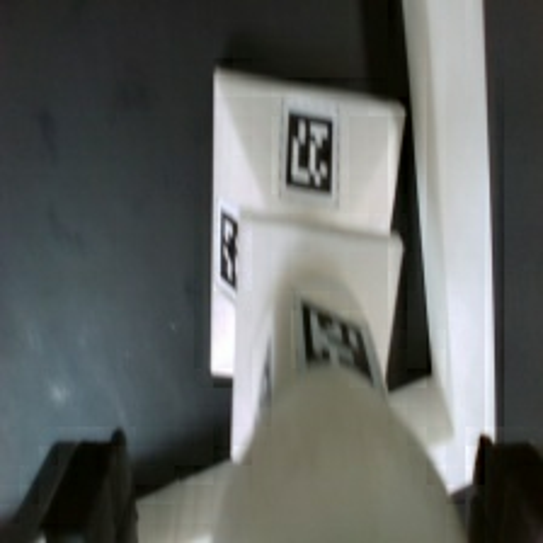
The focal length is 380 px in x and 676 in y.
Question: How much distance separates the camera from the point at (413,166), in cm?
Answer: around 19.0 cm

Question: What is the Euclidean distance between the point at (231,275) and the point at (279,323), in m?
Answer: around 0.066 m

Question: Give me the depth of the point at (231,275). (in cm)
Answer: around 18.3 cm

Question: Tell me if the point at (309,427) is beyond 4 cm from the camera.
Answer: yes

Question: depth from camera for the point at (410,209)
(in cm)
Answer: around 19.5 cm

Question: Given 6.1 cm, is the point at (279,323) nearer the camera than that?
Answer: no

